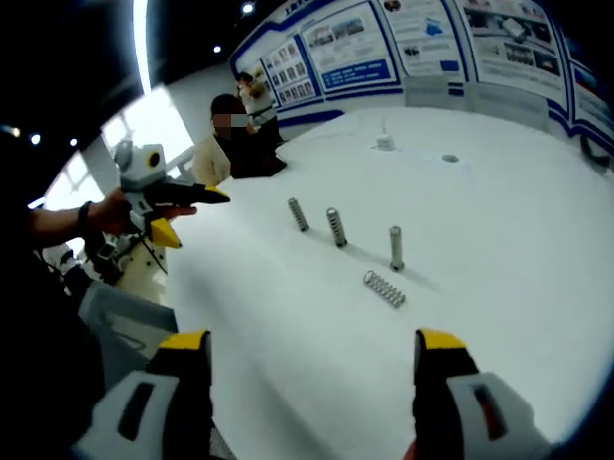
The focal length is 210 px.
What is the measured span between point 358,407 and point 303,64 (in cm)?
329.0

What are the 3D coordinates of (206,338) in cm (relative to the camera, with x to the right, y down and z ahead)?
(-6.1, 6.4, 10.2)

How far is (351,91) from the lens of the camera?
211.6 centimetres

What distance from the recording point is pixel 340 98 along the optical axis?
231.9 cm

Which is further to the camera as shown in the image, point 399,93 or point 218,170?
point 399,93

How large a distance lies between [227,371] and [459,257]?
298 mm

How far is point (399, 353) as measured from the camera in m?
0.148

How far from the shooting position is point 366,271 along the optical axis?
232mm

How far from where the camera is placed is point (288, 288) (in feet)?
0.829

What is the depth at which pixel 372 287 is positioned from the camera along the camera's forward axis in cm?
21.2

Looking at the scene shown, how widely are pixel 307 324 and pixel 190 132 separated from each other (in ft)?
15.025

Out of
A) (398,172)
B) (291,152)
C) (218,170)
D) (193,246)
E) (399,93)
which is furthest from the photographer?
(399,93)

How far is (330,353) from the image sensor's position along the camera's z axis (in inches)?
6.76

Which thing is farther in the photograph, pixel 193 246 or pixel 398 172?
pixel 193 246

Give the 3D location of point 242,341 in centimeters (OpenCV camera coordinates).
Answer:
(-7.7, 13.0, 21.1)

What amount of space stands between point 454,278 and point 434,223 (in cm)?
9.2

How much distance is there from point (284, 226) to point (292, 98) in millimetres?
3370

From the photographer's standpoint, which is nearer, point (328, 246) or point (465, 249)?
point (465, 249)

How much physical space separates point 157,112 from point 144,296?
3478mm

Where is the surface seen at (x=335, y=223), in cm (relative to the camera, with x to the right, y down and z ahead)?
(3.5, -0.8, 25.4)

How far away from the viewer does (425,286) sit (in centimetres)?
18.8

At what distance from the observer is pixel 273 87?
304.1cm

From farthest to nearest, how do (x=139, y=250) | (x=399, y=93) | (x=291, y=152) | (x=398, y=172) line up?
(x=139, y=250)
(x=399, y=93)
(x=291, y=152)
(x=398, y=172)
